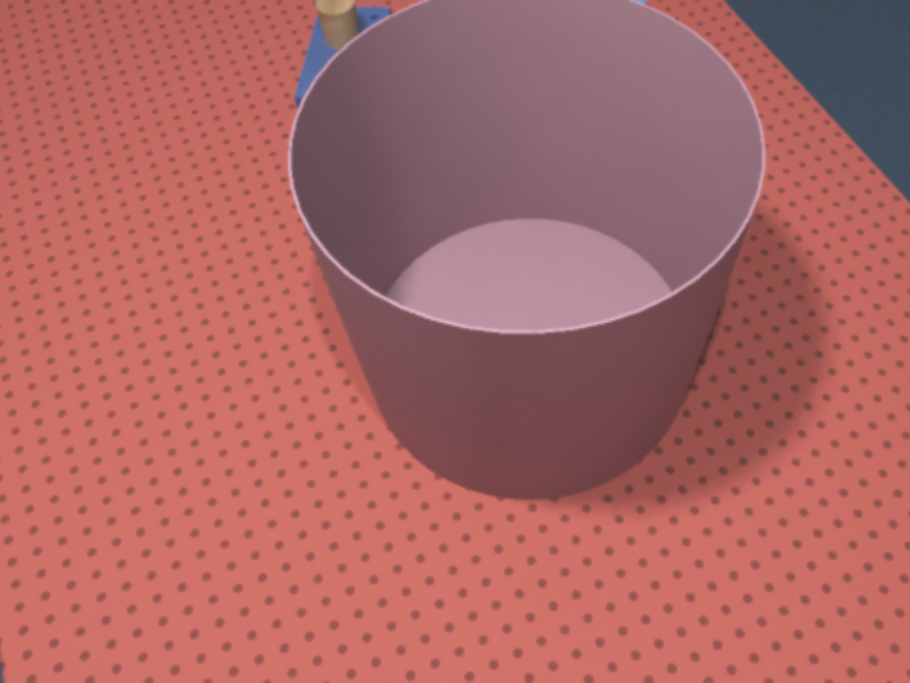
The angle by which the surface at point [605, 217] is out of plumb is 2°.
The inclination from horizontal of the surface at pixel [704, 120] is 89°.
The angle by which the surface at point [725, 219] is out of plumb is 2°.
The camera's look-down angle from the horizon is 58°.
